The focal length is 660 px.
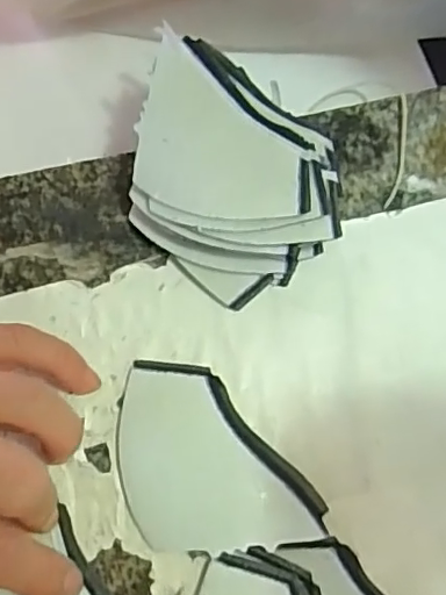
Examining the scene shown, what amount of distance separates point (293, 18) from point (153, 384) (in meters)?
0.200

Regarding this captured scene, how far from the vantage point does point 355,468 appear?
276 mm

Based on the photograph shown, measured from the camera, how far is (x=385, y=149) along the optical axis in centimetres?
31.4

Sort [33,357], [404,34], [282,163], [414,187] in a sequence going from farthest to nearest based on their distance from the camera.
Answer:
[404,34]
[414,187]
[282,163]
[33,357]

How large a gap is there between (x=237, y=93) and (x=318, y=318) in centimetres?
10.6

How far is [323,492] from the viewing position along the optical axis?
27.4cm

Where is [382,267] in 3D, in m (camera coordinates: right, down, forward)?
(0.070, -0.014, 0.301)

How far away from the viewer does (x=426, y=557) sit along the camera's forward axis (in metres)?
0.272

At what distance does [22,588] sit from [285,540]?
101mm

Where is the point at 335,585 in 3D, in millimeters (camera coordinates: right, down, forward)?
(43, 112, 265)

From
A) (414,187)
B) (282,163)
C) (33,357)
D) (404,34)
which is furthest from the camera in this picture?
(404,34)

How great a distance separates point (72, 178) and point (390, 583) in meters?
0.218

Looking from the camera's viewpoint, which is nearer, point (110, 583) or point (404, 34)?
point (110, 583)

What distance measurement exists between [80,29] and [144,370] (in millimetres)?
195

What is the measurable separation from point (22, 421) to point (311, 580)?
129 millimetres

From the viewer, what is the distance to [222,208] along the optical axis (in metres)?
0.273

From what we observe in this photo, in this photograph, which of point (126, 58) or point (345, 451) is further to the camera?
point (126, 58)

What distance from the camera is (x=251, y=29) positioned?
34.4 cm

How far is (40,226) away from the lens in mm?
293

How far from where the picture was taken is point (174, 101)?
0.283 metres

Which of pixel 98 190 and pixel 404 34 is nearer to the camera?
pixel 98 190

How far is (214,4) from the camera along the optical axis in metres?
0.338

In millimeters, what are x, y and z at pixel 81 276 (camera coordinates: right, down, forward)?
(-64, -10, 290)
